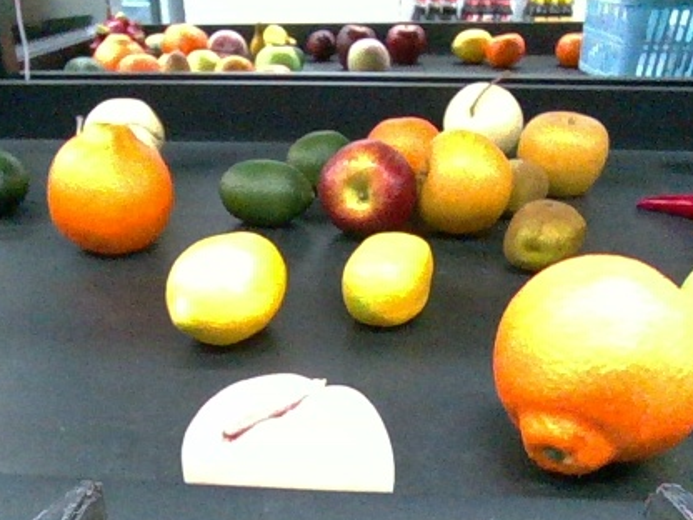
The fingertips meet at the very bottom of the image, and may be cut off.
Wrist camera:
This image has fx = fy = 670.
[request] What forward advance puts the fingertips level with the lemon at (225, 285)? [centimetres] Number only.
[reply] 28.1
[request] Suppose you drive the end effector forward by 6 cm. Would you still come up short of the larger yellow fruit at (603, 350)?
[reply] Yes.
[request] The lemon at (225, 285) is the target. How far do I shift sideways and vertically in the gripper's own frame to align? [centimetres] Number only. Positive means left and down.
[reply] [6.2, 8.7]
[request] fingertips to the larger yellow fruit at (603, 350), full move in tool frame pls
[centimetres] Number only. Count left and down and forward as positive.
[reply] [-10.4, 5.6, 15.0]
